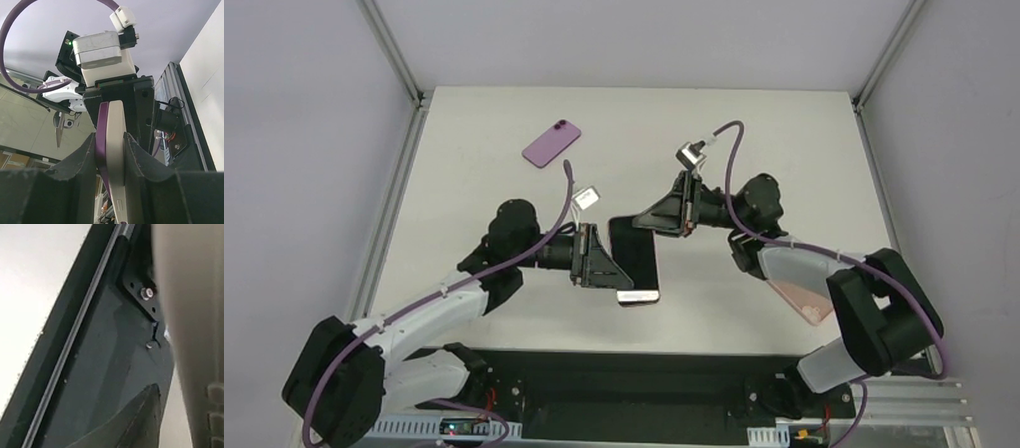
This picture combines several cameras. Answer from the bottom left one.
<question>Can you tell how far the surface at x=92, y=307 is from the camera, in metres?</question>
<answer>About 0.414 m from the camera.</answer>
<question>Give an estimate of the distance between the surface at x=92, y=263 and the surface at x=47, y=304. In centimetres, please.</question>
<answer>Best guess: 7.6 cm.</answer>
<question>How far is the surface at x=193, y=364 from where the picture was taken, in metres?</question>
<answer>The depth is 0.065 m.</answer>
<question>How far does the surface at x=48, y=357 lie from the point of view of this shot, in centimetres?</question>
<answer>36.7 cm.</answer>
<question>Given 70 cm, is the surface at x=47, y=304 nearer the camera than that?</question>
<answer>yes</answer>
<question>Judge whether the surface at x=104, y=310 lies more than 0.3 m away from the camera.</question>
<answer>yes</answer>
